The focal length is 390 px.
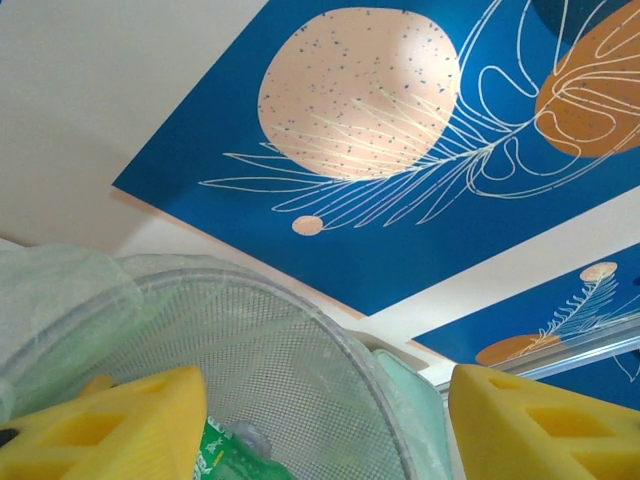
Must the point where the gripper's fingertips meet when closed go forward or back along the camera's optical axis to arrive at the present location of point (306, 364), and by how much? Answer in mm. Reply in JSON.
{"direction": "forward", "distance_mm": 191}

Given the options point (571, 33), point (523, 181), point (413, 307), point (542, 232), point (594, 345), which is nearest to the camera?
point (571, 33)

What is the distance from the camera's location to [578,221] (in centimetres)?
48.2

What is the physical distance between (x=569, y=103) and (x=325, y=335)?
30.2cm

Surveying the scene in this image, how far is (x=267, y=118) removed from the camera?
343 millimetres

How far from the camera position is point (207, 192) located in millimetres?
404

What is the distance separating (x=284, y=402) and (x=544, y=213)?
37.3cm

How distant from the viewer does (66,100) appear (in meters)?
0.32

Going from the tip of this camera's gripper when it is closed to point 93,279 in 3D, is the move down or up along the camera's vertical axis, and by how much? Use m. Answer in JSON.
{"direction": "up", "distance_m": 0.018}

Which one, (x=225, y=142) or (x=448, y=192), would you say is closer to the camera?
(x=225, y=142)

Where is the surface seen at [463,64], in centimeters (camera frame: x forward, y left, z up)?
(31.7, -11.6, 14.2)

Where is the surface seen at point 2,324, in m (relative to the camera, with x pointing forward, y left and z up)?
(0.131, 0.107, -0.029)

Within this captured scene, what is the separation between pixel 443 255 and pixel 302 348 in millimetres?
301

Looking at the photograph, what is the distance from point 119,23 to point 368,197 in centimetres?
26.9

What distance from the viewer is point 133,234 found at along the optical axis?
444 millimetres

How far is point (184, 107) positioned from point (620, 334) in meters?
0.81

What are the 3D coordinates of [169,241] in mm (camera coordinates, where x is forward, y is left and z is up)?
(457, 176, -2)

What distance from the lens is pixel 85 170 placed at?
0.37m

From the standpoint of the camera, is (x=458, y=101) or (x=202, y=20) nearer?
(x=202, y=20)

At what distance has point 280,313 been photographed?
26.2 cm

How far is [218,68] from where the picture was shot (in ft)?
1.00

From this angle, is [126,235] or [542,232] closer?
[126,235]

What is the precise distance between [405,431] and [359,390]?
0.136 ft

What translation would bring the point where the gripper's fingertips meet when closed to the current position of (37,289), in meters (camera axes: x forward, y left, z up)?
(0.051, 0.107, 0.016)

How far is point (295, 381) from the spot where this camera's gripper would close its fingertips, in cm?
21.1

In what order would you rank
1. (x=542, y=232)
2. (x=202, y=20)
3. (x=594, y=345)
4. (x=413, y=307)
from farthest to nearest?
(x=594, y=345)
(x=413, y=307)
(x=542, y=232)
(x=202, y=20)

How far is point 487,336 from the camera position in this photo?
2.366 ft
